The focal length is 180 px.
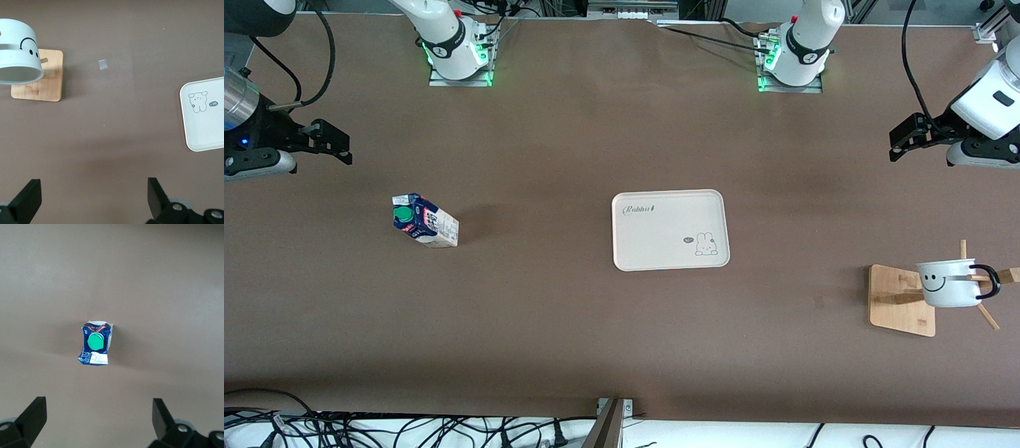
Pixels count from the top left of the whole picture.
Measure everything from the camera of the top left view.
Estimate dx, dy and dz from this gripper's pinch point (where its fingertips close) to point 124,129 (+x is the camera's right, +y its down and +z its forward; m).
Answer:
(0.053, -0.008, 0.415)

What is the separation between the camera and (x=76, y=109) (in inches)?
22.67

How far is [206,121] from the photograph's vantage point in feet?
1.878

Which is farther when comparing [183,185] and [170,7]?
[183,185]

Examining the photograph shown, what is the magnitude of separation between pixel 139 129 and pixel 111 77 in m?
0.186

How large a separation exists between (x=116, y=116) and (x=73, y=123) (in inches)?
5.48

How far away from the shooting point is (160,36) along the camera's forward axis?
556 millimetres

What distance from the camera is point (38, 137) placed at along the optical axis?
1.915 feet

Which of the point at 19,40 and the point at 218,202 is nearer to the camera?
the point at 19,40

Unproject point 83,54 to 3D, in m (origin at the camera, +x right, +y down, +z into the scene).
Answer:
(-0.090, -0.180, 0.562)

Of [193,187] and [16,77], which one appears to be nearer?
[16,77]

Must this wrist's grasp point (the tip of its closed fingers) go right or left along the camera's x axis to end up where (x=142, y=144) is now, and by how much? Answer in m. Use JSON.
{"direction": "right", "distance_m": 0.113}

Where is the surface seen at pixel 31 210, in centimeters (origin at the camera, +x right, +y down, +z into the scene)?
(-5.9, 7.1, 12.8)

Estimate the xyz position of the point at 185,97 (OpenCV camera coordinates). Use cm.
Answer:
(23.0, -4.4, 56.8)

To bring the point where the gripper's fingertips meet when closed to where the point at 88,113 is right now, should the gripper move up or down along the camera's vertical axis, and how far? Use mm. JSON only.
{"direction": "up", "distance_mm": 59}

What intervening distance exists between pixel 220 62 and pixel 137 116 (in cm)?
30.2

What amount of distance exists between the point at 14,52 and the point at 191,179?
602 mm

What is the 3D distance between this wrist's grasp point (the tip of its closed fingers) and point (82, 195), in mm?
492

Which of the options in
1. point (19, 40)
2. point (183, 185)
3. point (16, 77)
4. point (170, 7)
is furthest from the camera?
point (183, 185)

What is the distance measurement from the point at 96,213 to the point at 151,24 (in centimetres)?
63.5

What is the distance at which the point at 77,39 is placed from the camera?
55.9 cm

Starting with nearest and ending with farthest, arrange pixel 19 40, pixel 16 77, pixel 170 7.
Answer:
pixel 19 40 < pixel 16 77 < pixel 170 7

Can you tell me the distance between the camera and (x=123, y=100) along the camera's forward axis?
0.572 metres

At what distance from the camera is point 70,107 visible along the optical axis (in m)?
0.575

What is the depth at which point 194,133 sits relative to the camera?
1.882ft

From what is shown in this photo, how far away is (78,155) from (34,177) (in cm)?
17.0

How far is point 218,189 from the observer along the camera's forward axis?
58.9cm
